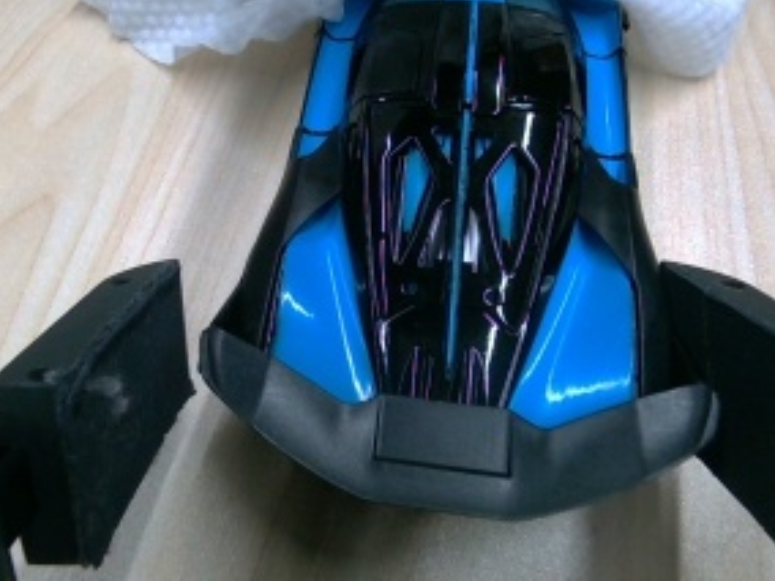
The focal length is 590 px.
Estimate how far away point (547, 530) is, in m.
0.100
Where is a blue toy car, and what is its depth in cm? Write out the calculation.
Pixel: (437, 336)
Opposite edges: (230, 298), (637, 204)
Span in pixels = √((637 − 230)² + (298 − 204)²) = 418 px
Real span ≈ 6.1 cm
Depth = focal length × real span / span in pixels = 590 × 6.1 / 418 = 8.6 cm
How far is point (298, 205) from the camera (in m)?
0.088
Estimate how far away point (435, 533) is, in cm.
10.0
